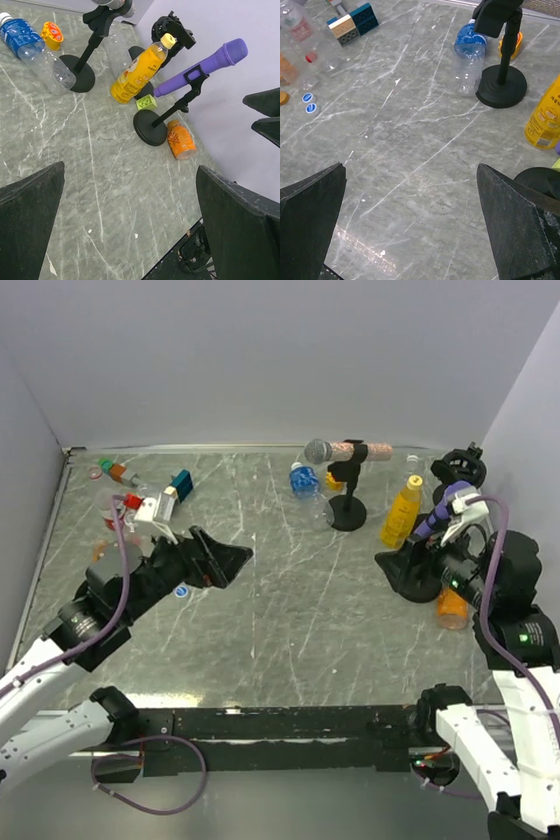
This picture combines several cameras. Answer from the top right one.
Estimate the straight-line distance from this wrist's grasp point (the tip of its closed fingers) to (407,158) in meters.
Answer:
0.33

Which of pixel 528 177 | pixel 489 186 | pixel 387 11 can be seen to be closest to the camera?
pixel 489 186

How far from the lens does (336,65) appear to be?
2.075 ft

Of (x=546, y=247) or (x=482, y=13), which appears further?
(x=482, y=13)

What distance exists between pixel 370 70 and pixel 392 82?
8.1cm

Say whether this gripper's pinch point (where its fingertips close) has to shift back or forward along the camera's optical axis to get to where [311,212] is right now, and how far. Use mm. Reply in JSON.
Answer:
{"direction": "back", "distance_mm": 48}

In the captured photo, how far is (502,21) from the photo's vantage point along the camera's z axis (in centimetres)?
33.9

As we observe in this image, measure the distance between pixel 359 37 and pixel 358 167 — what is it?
401 millimetres

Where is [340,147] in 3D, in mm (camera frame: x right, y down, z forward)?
(-183, 17, 524)

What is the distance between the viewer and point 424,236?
1.359 ft

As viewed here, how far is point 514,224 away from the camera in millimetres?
90

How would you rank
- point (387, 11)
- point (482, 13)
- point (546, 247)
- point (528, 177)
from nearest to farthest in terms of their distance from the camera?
point (546, 247)
point (482, 13)
point (528, 177)
point (387, 11)

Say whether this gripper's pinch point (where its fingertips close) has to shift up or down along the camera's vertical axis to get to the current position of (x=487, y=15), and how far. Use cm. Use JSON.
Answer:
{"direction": "up", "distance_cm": 20.4}

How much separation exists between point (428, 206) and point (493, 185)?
336 millimetres

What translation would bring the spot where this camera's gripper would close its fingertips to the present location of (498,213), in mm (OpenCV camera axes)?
(43, 17, -42)

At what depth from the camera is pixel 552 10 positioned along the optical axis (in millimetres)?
314

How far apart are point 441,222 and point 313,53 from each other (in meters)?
0.57

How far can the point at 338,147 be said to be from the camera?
1.723ft

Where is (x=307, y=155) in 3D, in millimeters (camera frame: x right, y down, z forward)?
(-263, 36, 532)

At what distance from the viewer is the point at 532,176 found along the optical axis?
0.41m

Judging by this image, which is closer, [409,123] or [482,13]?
[482,13]

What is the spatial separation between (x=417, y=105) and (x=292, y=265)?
0.46 meters

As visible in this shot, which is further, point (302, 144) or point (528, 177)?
point (302, 144)

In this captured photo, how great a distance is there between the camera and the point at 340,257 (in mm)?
426

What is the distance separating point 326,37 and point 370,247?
601 mm

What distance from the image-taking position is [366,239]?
0.43 metres

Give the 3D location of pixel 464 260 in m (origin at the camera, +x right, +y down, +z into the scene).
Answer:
(0.075, 0.205, 0.386)
